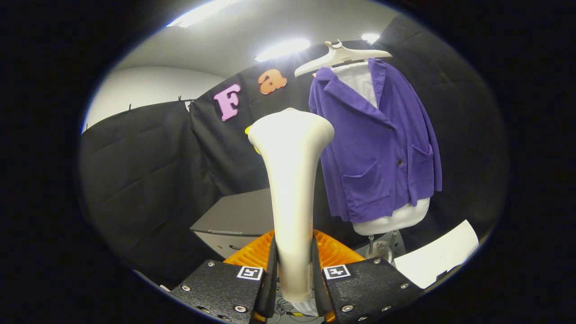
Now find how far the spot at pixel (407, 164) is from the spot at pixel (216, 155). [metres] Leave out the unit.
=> 1.186
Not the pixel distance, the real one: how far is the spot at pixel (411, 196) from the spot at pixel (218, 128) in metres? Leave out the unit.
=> 1.272
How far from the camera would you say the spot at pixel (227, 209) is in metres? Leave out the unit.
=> 0.562
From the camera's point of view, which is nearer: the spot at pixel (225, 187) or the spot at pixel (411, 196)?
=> spot at pixel (411, 196)
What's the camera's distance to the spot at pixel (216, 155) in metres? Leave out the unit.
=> 1.048
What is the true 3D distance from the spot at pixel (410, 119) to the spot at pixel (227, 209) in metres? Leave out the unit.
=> 0.776
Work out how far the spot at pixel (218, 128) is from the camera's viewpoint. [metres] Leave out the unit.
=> 1.031
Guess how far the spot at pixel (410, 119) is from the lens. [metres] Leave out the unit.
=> 0.313
